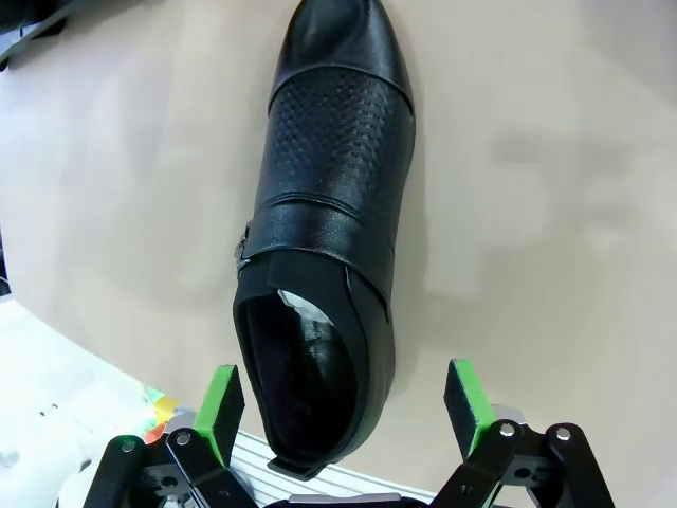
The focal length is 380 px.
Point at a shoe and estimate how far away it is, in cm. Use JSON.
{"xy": [330, 191], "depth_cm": 16.2}
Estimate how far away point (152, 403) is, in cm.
56.7
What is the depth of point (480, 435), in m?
0.094
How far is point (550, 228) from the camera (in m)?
0.191
